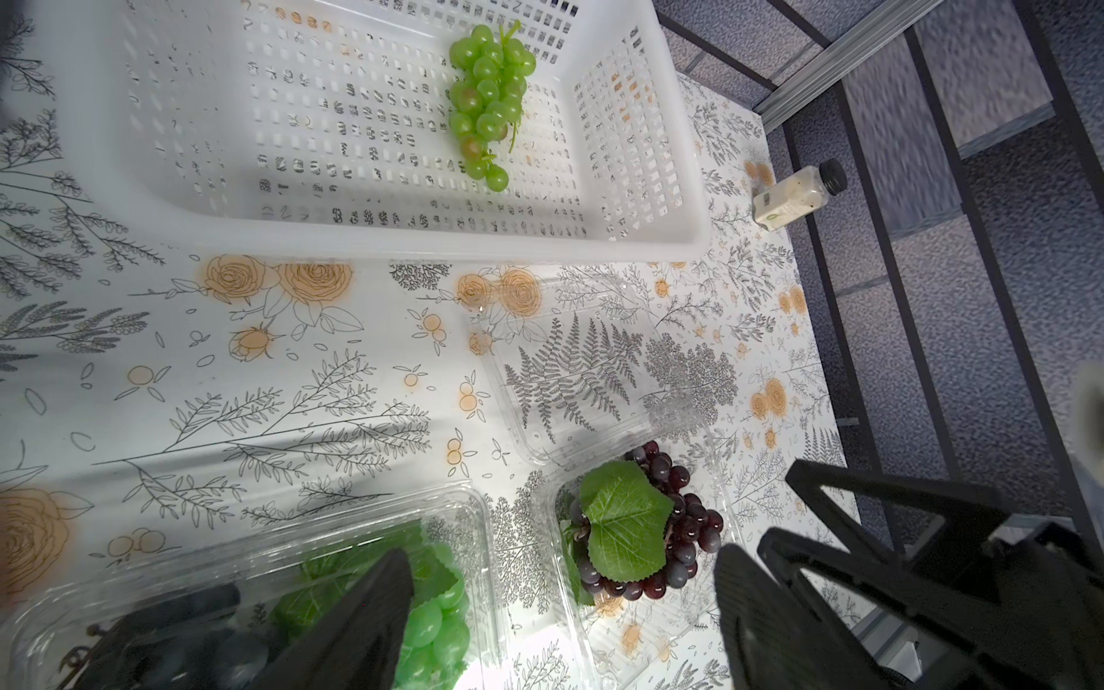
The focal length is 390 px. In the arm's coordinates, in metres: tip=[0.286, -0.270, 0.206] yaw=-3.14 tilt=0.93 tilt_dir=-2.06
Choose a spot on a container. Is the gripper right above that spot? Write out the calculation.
Container: at (259, 562)
Where the gripper would land: (399, 511)
Gap right in the image ~ -0.068 m
Gap up in the image ~ -0.021 m
Image right, in the arm's axes = (cos(yaw), sin(yaw)) = (cos(-3.14), sin(-3.14)) = (-1.000, -0.002)
Image up, in the arm's axes = (-sin(yaw), cos(yaw)) = (0.002, -1.000)
Move = gap right * image right + gap up * image up = -0.068 * (-1.000, -0.002) + (-0.021) * (0.002, -1.000) = (0.068, 0.021) m
Target = tip + move = (0.286, -0.270) + (0.068, 0.021) = (0.354, -0.249) m
Length of the move = sqrt(0.068**2 + 0.021**2) = 0.071 m
Lined up (within 0.02 m)? 0.071 >= 0.02, so no
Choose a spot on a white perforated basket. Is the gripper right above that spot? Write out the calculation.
White perforated basket: at (255, 123)
Where the gripper would land: (399, 511)
Gap right in the image ~ -0.117 m
Gap up in the image ~ 0.221 m
Image right, in the arm's axes = (cos(yaw), sin(yaw)) = (cos(-3.14), sin(-3.14)) = (-1.000, -0.002)
Image up, in the arm's axes = (-sin(yaw), cos(yaw)) = (0.002, -1.000)
Move = gap right * image right + gap up * image up = -0.117 * (-1.000, -0.002) + 0.221 * (0.002, -1.000) = (0.117, -0.221) m
Target = tip + move = (0.286, -0.270) + (0.117, -0.221) = (0.403, -0.491) m
Length of the move = sqrt(0.117**2 + (-0.221)**2) = 0.250 m
Lined up (within 0.02 m)? 0.250 >= 0.02, so no
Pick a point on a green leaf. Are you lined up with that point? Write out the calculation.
Green leaf: at (627, 509)
Where the gripper would land: (399, 511)
Gap right in the image ~ 0.141 m
Gap up in the image ~ 0.000 m
Image right, in the arm's axes = (cos(yaw), sin(yaw)) = (cos(-3.14), sin(-3.14)) = (-1.000, -0.002)
Image up, in the arm's axes = (-sin(yaw), cos(yaw)) = (0.002, -1.000)
Move = gap right * image right + gap up * image up = 0.141 * (-1.000, -0.002) + 0.000 * (0.002, -1.000) = (-0.141, 0.000) m
Target = tip + move = (0.286, -0.270) + (-0.141, 0.000) = (0.145, -0.270) m
Length of the move = sqrt((-0.141)**2 + 0.000**2) = 0.141 m
Lined up (within 0.02 m)? 0.141 >= 0.02, so no
